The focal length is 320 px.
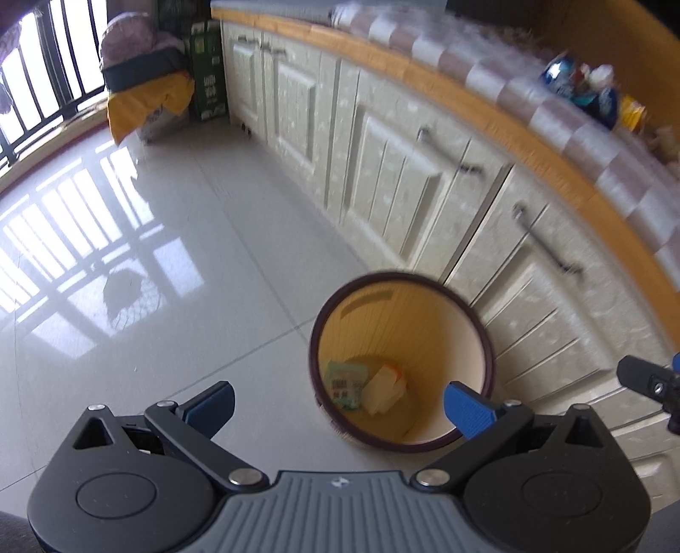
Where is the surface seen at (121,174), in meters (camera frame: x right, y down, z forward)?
(-0.821, -0.514, 0.906)

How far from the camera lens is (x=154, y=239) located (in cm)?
76.5

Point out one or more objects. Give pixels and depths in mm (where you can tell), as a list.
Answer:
- cream panelled cabinet doors (395, 183): 490 mm
- pale glossy tile floor (212, 255): 748 mm
- black window bars (55, 64)

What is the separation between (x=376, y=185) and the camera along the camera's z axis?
535 millimetres

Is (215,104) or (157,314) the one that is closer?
(157,314)

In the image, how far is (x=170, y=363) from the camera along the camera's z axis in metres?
0.61

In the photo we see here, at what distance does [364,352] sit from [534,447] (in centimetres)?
55.8

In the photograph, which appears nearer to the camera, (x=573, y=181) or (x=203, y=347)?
(x=573, y=181)

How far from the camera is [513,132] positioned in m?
0.24

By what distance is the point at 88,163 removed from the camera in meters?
0.95

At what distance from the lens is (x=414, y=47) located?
0.26 m

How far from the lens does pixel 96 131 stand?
3.571 ft

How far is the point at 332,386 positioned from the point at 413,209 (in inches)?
13.08

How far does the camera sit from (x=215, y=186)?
87.1 centimetres

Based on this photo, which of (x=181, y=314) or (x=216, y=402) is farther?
(x=181, y=314)

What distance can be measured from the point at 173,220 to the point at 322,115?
523 millimetres

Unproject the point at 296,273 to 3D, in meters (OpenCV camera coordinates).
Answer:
(-0.102, -0.087, 0.739)

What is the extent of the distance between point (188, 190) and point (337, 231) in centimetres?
49.9
